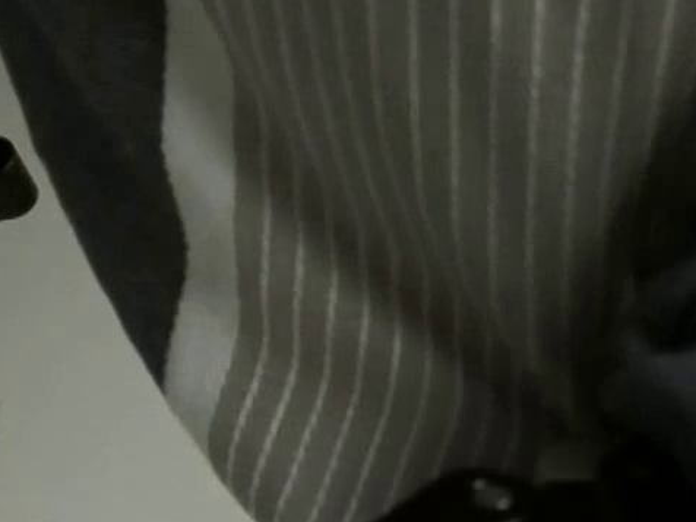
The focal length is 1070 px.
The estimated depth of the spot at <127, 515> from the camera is 111 centimeters.
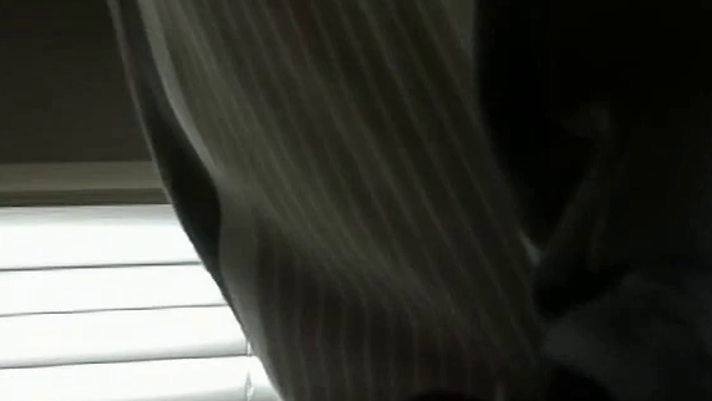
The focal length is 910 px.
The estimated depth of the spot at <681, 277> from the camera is 11 centimeters.
